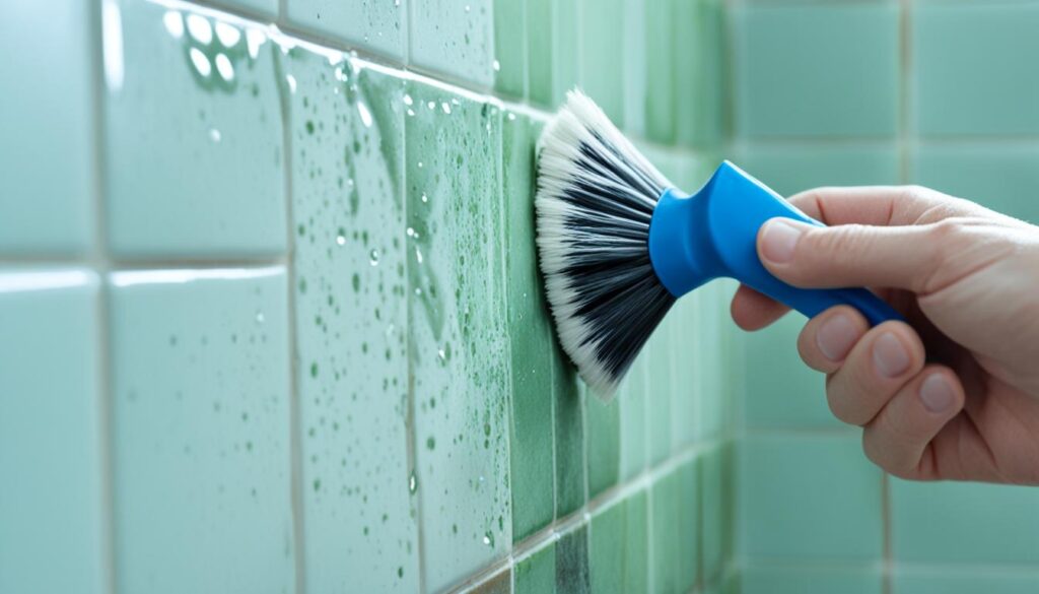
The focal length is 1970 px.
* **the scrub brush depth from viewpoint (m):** 0.72
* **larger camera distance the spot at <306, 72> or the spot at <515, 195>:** spot at <515, 195>
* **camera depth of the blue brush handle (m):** 0.69
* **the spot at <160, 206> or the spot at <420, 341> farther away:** spot at <420, 341>
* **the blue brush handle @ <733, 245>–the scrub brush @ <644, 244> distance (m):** 0.04
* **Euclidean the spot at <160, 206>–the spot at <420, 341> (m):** 0.14
